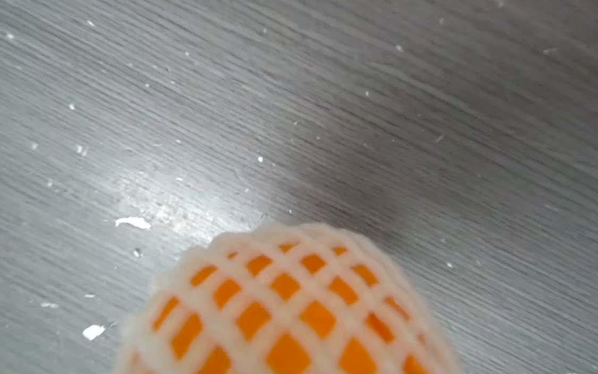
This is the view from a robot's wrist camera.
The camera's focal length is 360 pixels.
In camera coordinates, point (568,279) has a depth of 0.15 meters.
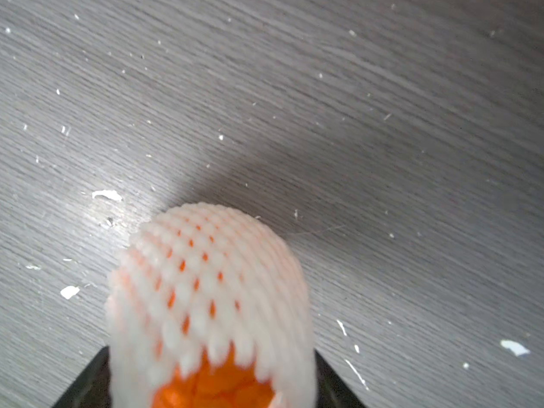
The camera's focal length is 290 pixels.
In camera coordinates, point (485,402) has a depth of 0.17 meters.
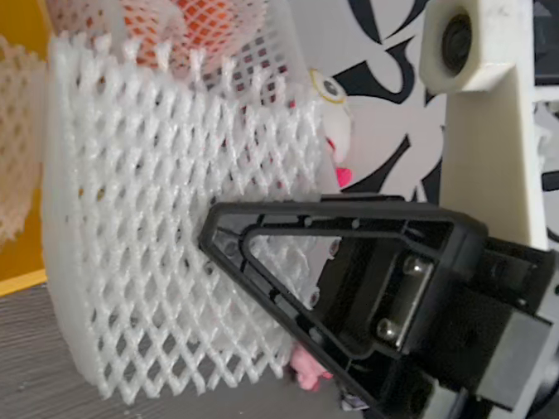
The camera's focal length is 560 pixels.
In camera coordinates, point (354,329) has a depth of 0.19 meters.
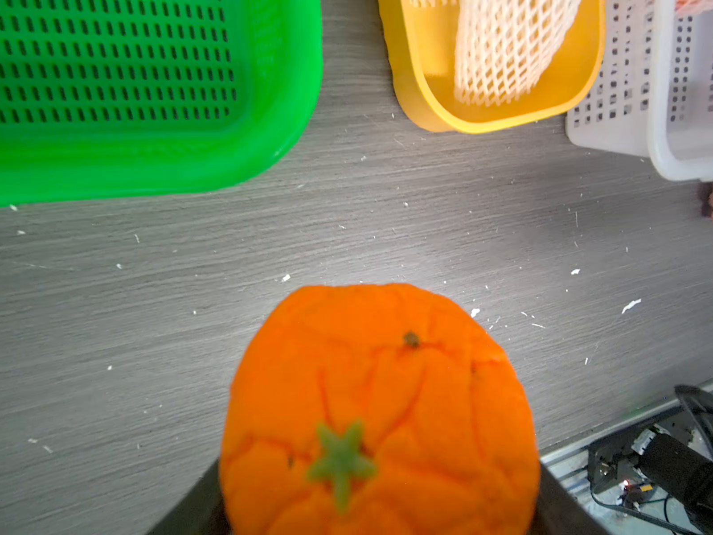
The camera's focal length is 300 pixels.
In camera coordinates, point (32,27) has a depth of 0.18 meters.
